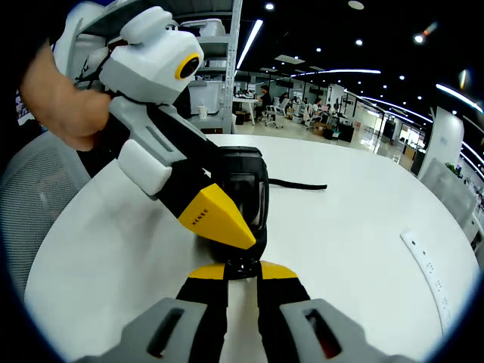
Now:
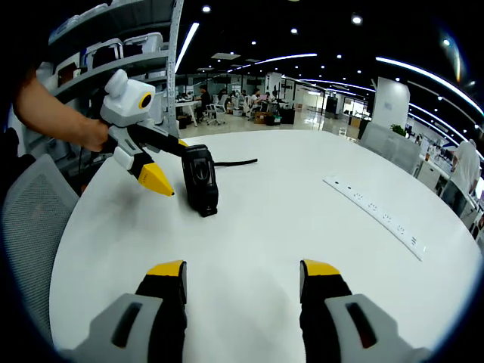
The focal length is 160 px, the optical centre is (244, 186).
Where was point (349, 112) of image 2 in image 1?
[405, 140]
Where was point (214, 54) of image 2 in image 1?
[278, 55]
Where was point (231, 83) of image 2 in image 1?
[294, 89]
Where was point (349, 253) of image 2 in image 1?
out of view
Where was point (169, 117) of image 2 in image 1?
[225, 109]
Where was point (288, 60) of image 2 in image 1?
[352, 73]
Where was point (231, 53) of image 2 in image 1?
[296, 57]
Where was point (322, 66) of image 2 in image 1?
[384, 86]
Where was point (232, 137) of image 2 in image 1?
[294, 145]
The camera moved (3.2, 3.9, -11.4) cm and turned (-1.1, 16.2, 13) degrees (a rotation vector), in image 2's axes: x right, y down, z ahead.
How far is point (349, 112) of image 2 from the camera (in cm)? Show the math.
Same point in image 1: (405, 140)
Lens distortion: too large to triangulate
Estimated depth ~ 466.4 cm
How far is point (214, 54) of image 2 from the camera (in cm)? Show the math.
Same point in image 1: (278, 55)
Lens distortion: too large to triangulate
Estimated depth ~ 397.9 cm
